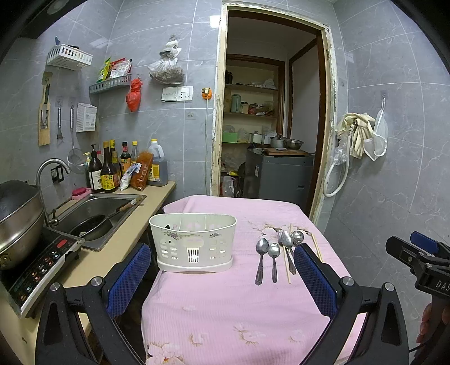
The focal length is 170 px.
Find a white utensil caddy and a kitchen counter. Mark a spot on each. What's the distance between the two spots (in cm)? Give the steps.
White utensil caddy: pixel (193, 241), depth: about 34.3 cm
Kitchen counter: pixel (118, 239), depth: about 44.9 cm
Gap in the image plane: about 26.1 cm
Depth gap = 44.9 - 34.3 = 10.6 cm
Total distance = sqrt(gap in the image plane^2 + depth gap^2) = sqrt(26.1^2 + 10.6^2) = 28.2 cm
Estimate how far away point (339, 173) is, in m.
0.97
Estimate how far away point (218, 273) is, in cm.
38.4
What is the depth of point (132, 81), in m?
0.70
